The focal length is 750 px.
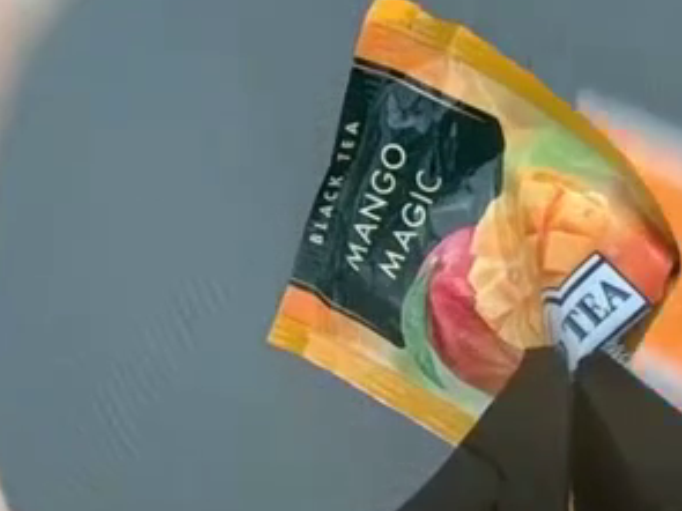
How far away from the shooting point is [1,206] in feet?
1.216

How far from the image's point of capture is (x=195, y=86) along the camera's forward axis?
0.317 m

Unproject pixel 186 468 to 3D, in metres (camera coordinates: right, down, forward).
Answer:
(-0.056, 0.080, 0.296)

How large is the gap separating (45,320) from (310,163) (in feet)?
0.470

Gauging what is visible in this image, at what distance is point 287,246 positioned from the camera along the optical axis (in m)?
0.283

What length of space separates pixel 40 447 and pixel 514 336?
275 millimetres

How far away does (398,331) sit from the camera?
131 millimetres

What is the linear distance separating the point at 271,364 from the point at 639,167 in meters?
0.147

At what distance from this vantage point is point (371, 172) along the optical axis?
131mm

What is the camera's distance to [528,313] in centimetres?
11.4

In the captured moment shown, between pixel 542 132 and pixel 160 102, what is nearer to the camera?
pixel 542 132

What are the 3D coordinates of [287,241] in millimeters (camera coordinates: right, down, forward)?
(-18, -5, 283)

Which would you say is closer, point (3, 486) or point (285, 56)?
point (285, 56)

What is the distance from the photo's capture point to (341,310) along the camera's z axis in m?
0.138

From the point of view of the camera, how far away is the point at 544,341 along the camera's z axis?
0.112m

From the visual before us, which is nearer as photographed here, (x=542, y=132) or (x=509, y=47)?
(x=542, y=132)

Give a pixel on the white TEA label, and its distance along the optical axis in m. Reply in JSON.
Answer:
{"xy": [595, 304], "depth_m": 0.109}

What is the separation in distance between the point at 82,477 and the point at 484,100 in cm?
26.5

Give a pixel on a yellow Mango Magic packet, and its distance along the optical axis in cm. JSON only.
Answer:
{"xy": [461, 230], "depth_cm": 12.2}
